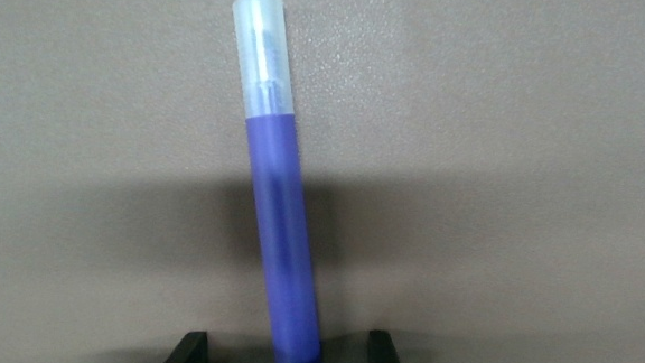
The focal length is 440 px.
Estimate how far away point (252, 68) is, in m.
0.123
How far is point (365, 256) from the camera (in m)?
0.142
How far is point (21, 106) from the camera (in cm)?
13.4
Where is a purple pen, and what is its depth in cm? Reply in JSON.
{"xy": [280, 239], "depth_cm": 12.9}
